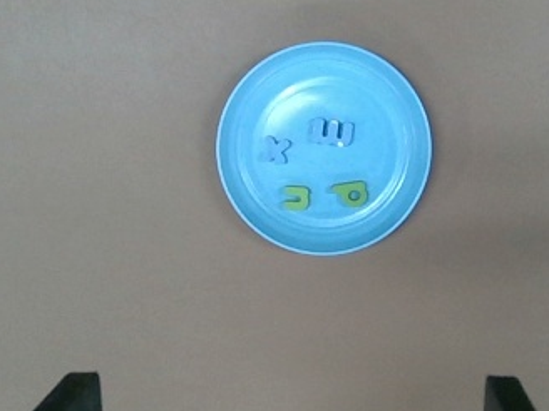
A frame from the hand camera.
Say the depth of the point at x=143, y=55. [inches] Around 24.5 in.
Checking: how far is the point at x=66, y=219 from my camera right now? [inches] Around 25.9 in.
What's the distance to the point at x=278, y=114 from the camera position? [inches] I'd estimate 24.2 in.
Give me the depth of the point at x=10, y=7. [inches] Roughly 24.5 in.
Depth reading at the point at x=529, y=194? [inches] Approximately 24.2 in.
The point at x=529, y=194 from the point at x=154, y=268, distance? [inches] My estimate is 14.8 in.
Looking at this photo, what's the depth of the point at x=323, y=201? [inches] Close to 24.7 in.
